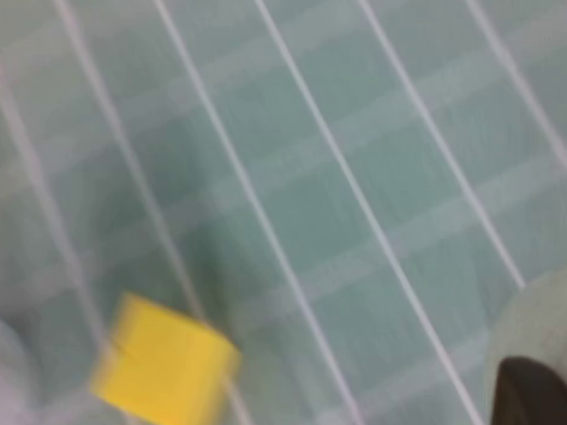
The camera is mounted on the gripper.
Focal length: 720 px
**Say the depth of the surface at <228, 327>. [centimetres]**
The depth is 30.4 cm.

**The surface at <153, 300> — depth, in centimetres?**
Somewhere near 30.8 cm.

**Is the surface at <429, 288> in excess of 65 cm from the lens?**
No.

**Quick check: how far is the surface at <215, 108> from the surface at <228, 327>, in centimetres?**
~10.0 cm

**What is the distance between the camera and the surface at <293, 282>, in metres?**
0.307 m from the camera.

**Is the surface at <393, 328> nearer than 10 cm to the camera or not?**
No.

